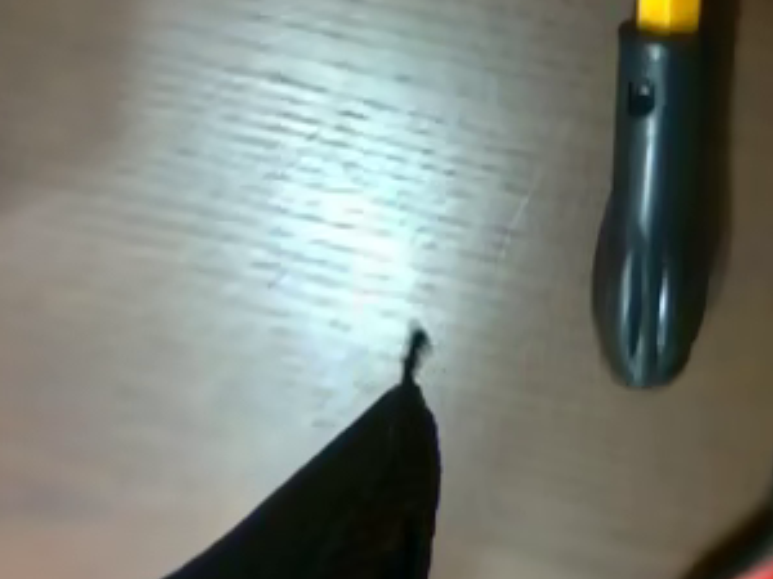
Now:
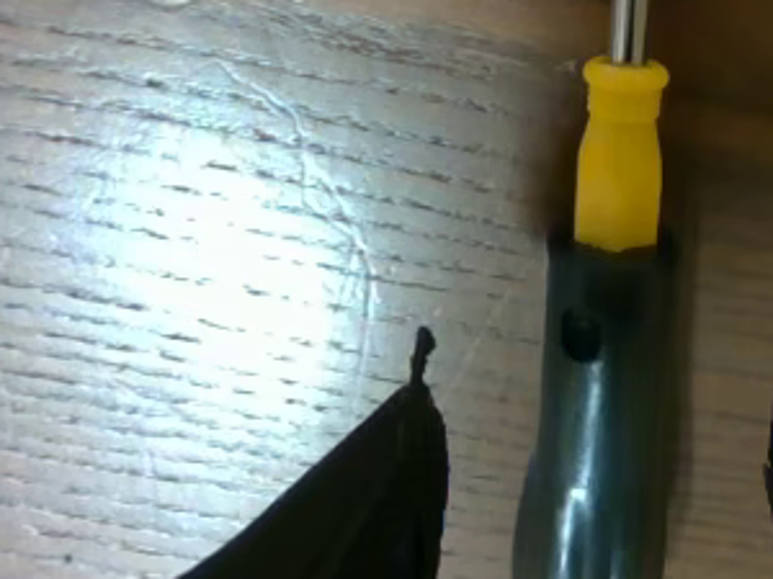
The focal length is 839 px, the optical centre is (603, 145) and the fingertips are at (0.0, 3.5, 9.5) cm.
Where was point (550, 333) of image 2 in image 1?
[619, 107]
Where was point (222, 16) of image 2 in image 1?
out of view
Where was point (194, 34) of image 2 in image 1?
out of view
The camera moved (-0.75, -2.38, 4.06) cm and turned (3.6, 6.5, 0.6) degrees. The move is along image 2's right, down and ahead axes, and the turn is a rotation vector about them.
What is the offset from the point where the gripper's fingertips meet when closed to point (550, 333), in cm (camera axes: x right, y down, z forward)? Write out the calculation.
Same point in image 1: (619, 107)
Lens distortion: small
Corrected for the turn = (619, 107) rotated by (-3.6, -6.5, -0.6) degrees = (523, 160)
Parallax in y = 160 - 333 = -173 px
Pixels from centre = 160 - 145 = 15 px
Depth = (focal length * move down - pixels from centre * move ahead) / parallax = (839 * (-2.38) - 15 * 4.06) / (-173) = (-1996.82 - 60.9) / (-173) = -2057.72 / (-173) = 11.9 cm
Right of the camera = (x - centre x) * depth / focal length = (550 - 603) * 11.9 / 839 = -0.8 cm
Down from the camera = (y - centre y) * depth / focal length = (333 - 145) * 11.9 / 839 = 2.7 cm
Offset = (right, down, depth) - fingertips = (-0.8, 2.7, 11.9) - (0.0, 3.5, 9.5) = (-0.8, -0.8, 2.4) cm
Between the fingers? no
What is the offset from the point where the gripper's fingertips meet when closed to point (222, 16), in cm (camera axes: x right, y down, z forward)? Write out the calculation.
Same point in image 1: out of view, so can't triangulate
Depth by eye: about 10.9 cm
Right of the camera = (x - centre x) * depth / focal length = (222 - 603) * 10.9 / 839 = -4.9 cm
Down from the camera = (y - centre y) * depth / focal length = (16 - 145) * 10.9 / 839 = -1.7 cm
Offset = (right, down, depth) - fingertips = (-4.9, -1.7, 10.9) - (0.0, 3.5, 9.5) = (-4.9, -5.2, 1.4) cm
Between the fingers? no
